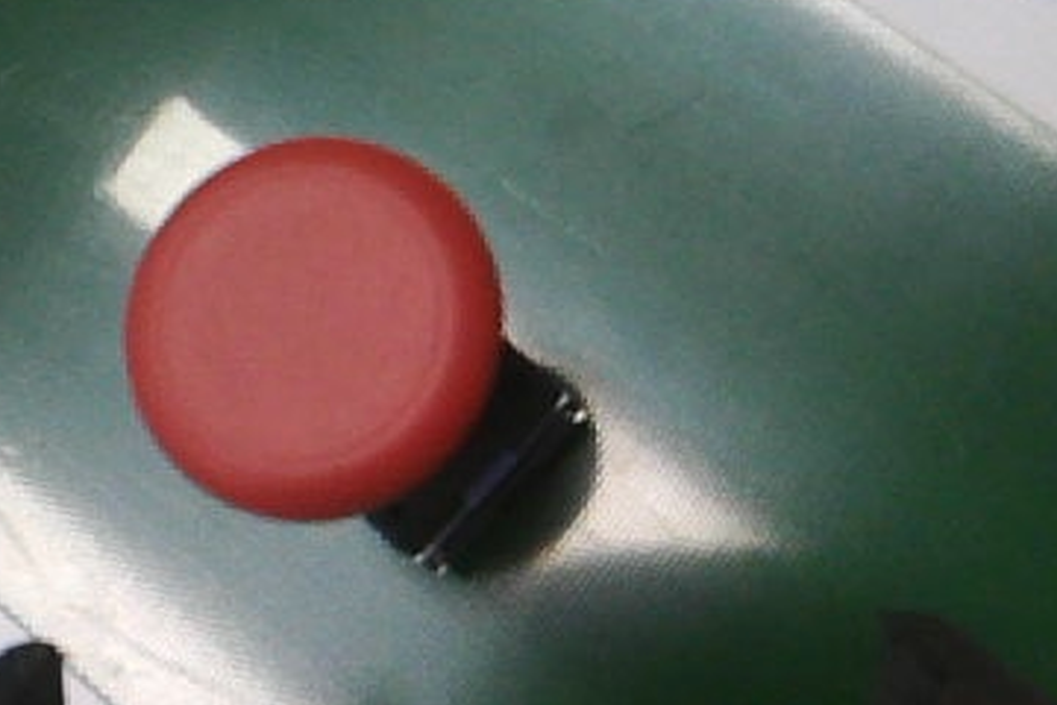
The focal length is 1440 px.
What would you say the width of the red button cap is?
1.3 inches
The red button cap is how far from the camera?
4.8 inches
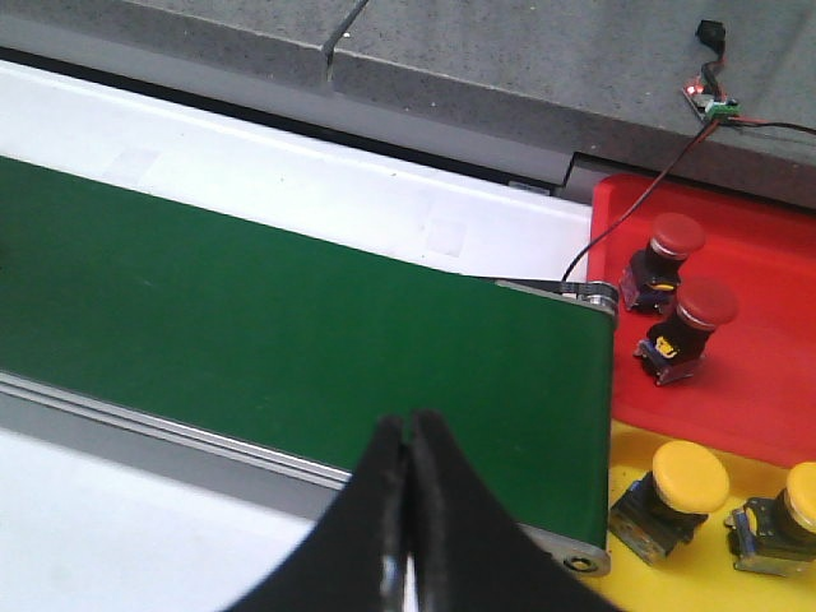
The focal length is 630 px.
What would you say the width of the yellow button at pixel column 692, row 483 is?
1.4 inches
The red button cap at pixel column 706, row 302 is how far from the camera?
15.3 inches
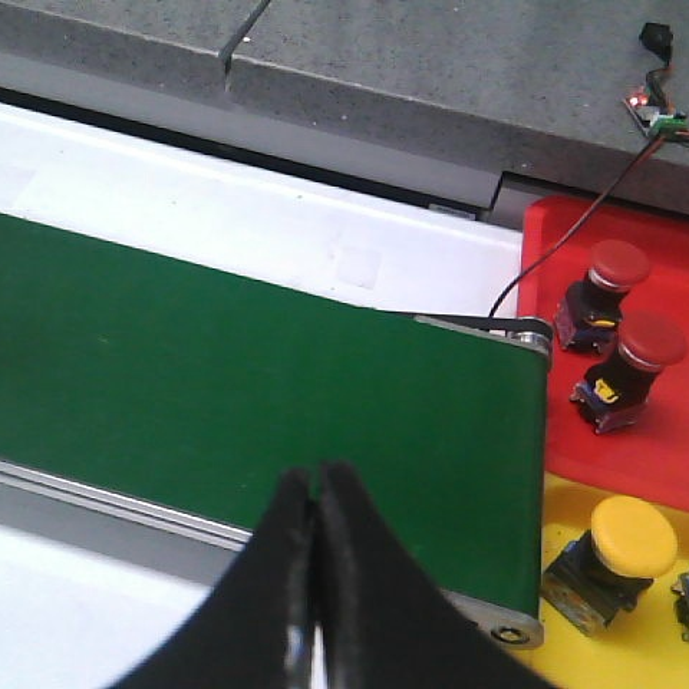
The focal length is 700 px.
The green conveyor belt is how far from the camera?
13.8 inches
